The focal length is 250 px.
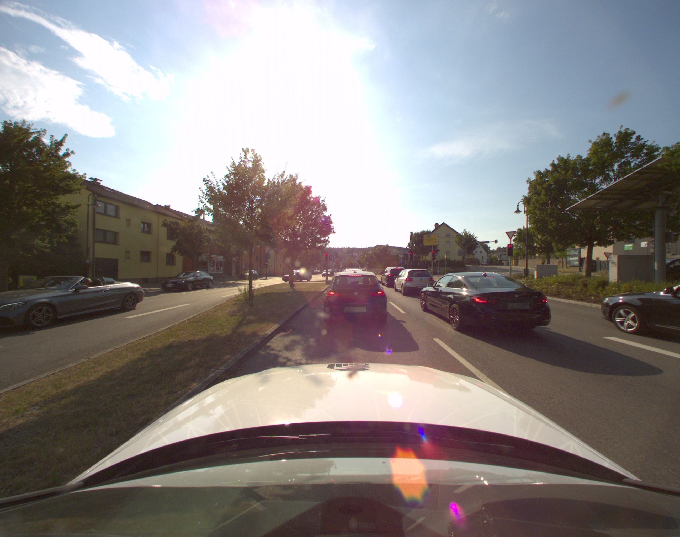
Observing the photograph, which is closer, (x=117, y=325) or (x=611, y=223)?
(x=117, y=325)

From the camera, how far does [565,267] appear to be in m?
43.0

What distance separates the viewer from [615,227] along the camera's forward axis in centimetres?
1409

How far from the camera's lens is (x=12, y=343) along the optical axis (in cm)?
536

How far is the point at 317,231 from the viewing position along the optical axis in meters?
18.9

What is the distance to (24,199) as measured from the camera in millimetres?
11653

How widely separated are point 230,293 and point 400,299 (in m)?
11.0

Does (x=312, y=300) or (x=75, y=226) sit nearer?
(x=312, y=300)

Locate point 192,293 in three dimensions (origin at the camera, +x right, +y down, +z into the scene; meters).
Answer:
(-10.34, 1.74, 17.32)

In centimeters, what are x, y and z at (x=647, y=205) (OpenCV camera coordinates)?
(1395, -279, 1171)

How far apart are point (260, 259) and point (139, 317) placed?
4825cm

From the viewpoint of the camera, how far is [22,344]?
5312mm

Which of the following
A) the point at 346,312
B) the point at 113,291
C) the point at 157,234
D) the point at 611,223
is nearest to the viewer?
the point at 346,312

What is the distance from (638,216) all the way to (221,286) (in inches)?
1181

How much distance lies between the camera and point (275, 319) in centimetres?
706

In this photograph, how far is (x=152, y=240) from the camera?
25113mm

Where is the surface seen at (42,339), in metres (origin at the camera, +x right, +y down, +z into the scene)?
(-6.81, 1.62, 5.74)

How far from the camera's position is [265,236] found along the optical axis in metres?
8.82

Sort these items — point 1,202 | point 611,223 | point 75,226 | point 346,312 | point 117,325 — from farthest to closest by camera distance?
point 75,226 → point 611,223 → point 1,202 → point 117,325 → point 346,312

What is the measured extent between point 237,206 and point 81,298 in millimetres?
5688

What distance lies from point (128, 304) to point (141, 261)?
1843 centimetres

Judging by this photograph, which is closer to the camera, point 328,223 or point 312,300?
point 312,300

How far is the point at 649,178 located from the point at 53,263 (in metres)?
33.3
